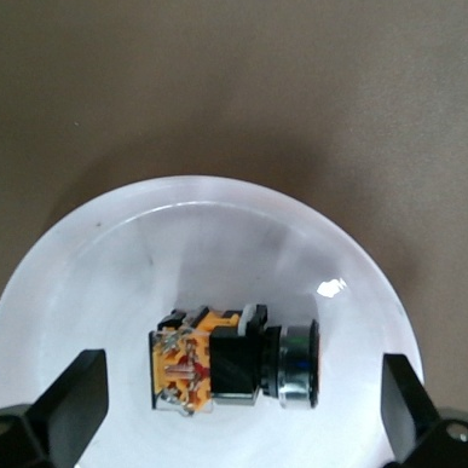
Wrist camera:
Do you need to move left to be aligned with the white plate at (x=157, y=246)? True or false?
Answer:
true
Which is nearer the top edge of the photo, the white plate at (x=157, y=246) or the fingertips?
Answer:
the white plate at (x=157, y=246)
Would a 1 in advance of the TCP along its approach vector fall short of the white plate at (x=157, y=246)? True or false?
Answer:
true
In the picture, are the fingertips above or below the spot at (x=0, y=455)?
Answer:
above
